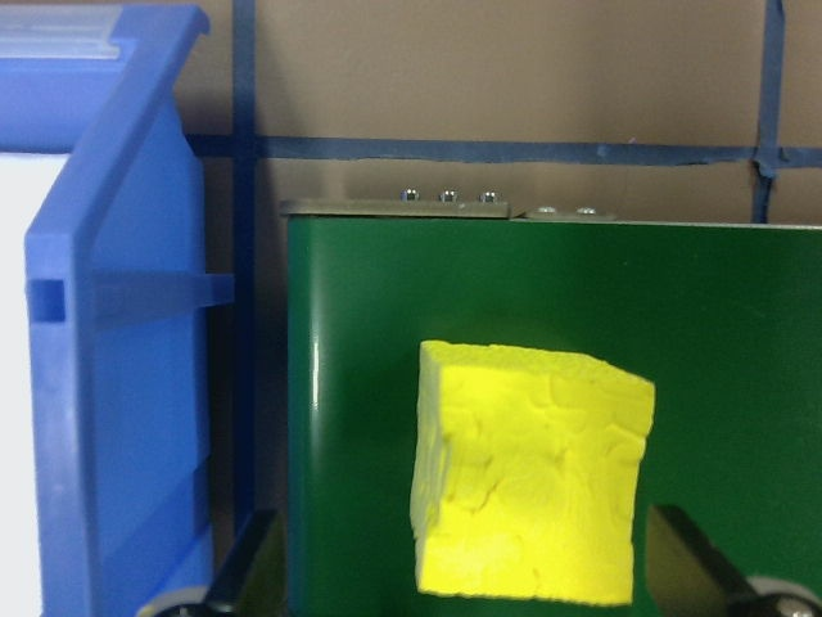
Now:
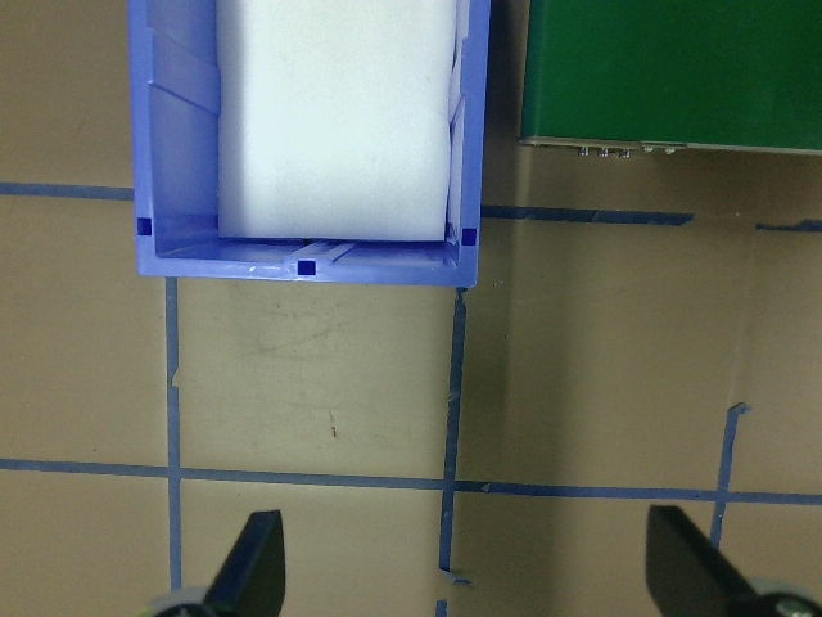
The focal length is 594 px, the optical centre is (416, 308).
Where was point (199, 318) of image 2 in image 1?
out of view
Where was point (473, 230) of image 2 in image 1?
out of view
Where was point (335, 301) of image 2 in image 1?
out of view
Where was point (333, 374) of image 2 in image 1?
out of view
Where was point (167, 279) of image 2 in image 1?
out of view
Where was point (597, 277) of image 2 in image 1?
out of view
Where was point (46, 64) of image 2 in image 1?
out of view
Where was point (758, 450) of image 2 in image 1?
out of view
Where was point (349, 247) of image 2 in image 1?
out of view
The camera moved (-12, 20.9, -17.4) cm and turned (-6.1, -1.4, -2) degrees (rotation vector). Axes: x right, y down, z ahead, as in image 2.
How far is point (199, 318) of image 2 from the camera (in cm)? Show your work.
Same point in image 1: out of view, so can't triangulate
Estimated depth ~ 49.8 cm
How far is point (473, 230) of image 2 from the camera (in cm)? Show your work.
Same point in image 1: out of view, so can't triangulate
Estimated depth ~ 34.7 cm
